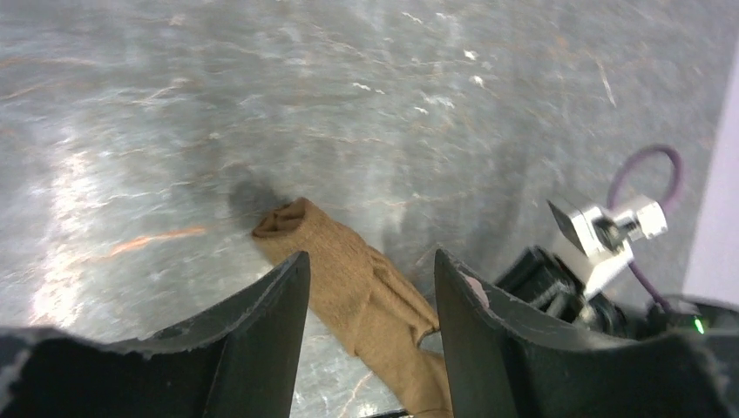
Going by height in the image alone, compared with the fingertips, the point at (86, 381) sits lower.
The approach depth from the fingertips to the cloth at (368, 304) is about 5.0 cm.
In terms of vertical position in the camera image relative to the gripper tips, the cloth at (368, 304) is further down.
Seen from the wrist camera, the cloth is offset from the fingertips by 0.4 cm left.
